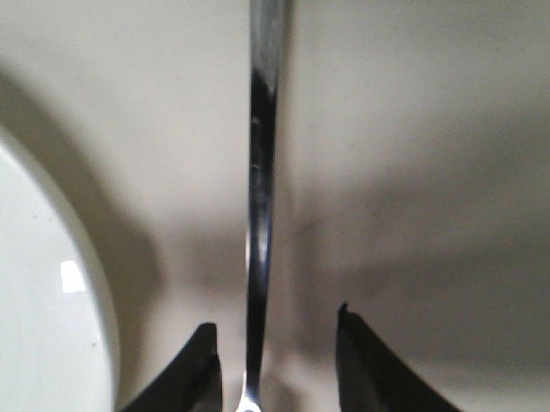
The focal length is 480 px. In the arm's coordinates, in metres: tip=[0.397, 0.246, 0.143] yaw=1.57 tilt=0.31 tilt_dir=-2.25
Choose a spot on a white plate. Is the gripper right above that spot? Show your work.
White plate: pixel (39, 344)
Going straight down, the gripper lands at: (301, 320)
Error right in the picture ~ -0.085 m
Error up in the picture ~ -0.012 m
Picture right, in the arm's axes = (cos(yaw), sin(yaw)) = (cos(1.57), sin(1.57)) = (0.001, 1.000)
Picture up, in the arm's axes = (-sin(yaw), cos(yaw)) = (-1.000, 0.001)
Move = error right * picture right + error up * picture up = -0.085 * (0.001, 1.000) + (-0.012) * (-1.000, 0.001) = (0.012, -0.085) m
Goal = tip + move = (0.397, 0.246) + (0.012, -0.085) = (0.409, 0.161) m
Length of the move = sqrt(0.012**2 + (-0.085)**2) = 0.086 m
Lined up (within 0.02 m)? 0.086 >= 0.02, so no
